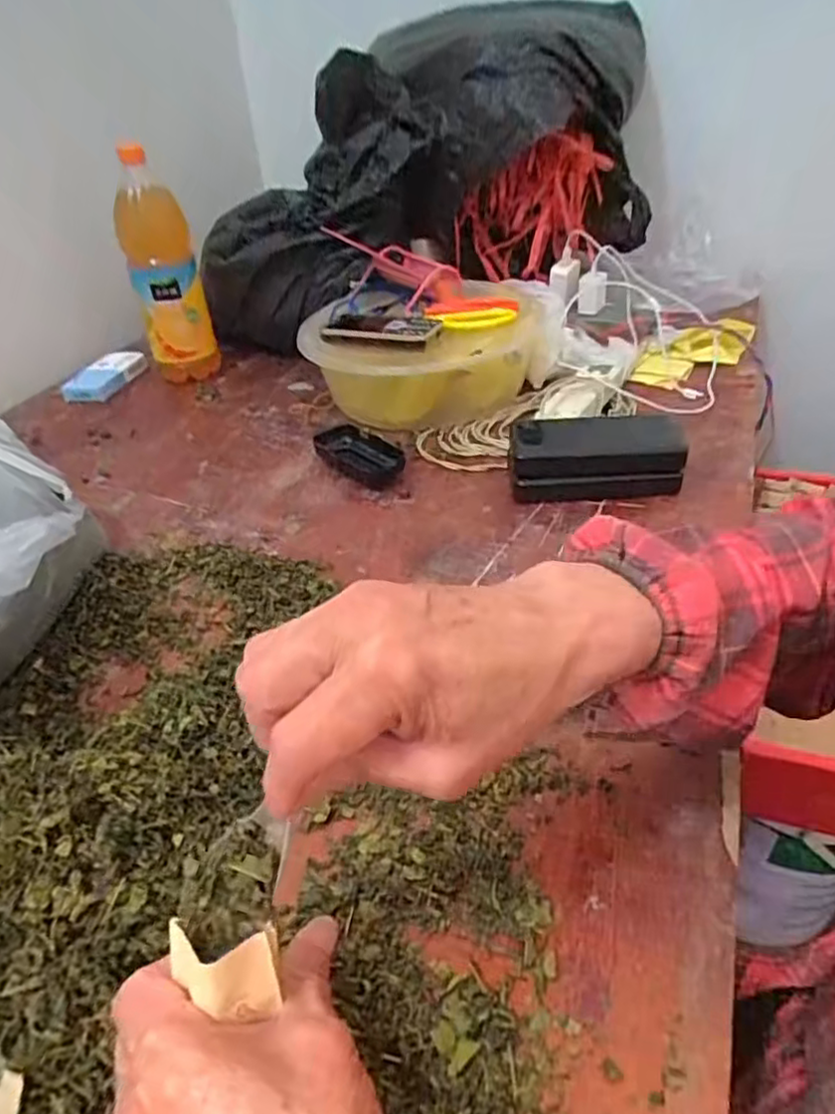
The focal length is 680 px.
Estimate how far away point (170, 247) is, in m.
0.868
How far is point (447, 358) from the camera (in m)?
0.771
